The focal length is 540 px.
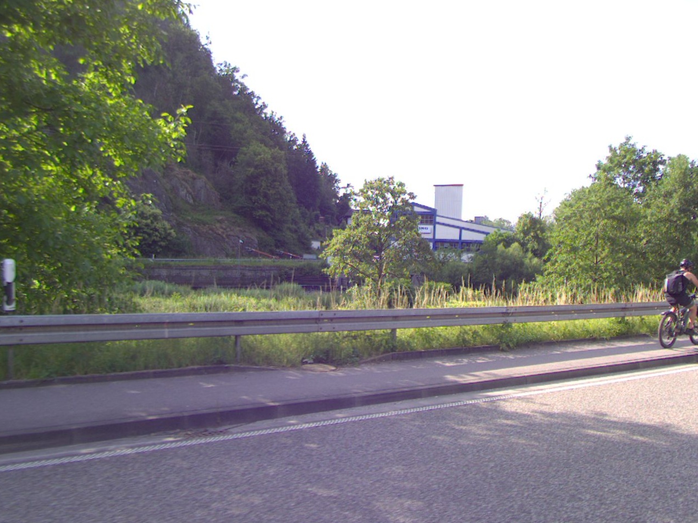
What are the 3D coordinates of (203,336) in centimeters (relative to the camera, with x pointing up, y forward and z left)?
(-98, 733, 198)

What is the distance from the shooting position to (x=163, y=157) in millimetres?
11050

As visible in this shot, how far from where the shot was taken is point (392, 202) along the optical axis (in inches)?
1190

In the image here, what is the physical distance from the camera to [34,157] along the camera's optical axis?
712 cm

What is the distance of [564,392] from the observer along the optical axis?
7.10m

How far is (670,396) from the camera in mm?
6813

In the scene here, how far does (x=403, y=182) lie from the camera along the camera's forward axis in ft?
98.8

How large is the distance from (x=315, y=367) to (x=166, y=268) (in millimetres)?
68326

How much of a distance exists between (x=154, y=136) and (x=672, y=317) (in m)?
10.8

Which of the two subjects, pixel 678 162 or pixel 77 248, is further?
pixel 678 162

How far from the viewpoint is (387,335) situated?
28.7 ft

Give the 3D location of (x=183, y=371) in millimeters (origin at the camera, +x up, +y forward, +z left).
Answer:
(-1319, 6739, 2073)

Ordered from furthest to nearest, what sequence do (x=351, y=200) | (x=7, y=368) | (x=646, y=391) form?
(x=351, y=200)
(x=646, y=391)
(x=7, y=368)

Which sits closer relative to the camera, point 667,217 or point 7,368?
point 7,368

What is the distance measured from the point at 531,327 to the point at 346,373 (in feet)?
16.0

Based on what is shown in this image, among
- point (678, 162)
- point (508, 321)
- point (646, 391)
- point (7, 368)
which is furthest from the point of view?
point (678, 162)

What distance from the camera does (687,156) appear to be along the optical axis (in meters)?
45.7

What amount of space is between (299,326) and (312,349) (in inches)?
26.4

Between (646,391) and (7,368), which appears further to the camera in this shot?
(646,391)

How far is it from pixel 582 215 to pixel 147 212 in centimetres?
5925

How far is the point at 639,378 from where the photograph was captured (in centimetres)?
813

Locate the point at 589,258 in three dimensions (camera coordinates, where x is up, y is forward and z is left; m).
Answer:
(0.20, 37.73, -16.76)

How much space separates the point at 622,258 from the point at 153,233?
6309 cm
